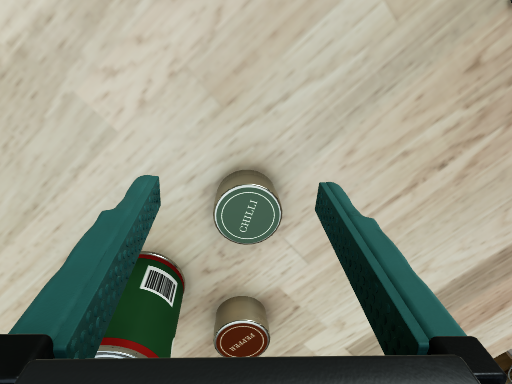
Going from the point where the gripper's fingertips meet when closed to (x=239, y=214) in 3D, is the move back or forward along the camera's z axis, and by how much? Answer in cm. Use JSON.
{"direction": "forward", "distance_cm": 8.8}

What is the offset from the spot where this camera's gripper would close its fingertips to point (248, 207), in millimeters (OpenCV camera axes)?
(2, 11, 86)

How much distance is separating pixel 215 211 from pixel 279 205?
5.1 centimetres

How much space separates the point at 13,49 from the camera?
22.8cm

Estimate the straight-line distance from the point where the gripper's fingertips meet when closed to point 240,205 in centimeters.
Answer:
8.5

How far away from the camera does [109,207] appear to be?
28.3 centimetres

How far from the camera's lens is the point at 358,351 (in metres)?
0.38

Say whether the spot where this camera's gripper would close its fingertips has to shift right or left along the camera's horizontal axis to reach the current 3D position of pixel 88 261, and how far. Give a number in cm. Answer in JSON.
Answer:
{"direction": "left", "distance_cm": 4.2}

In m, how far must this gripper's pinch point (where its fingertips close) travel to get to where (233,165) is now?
0.11

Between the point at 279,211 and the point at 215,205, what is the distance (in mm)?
51

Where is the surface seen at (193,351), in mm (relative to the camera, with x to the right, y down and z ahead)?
(-70, 179, 363)

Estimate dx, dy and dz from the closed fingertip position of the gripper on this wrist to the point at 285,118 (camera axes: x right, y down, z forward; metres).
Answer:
(0.032, -0.060, 0.093)

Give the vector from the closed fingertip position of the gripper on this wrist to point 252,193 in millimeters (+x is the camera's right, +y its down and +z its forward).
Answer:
(6, 0, 81)

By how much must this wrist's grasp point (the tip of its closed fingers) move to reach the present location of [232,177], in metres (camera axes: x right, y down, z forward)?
(-0.011, -0.013, 0.100)

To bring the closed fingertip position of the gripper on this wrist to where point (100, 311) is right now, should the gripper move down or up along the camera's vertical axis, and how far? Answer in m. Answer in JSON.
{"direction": "down", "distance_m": 0.033}

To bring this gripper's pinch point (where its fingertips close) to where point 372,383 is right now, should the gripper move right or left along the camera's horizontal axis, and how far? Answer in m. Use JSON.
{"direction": "right", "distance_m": 0.029}

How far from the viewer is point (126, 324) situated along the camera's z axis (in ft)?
0.74

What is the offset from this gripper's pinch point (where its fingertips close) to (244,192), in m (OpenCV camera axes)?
(-0.001, 0.000, 0.080)

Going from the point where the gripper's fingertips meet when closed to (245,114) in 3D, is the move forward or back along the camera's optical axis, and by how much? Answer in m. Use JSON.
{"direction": "forward", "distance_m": 0.090}

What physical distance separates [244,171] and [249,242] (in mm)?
60
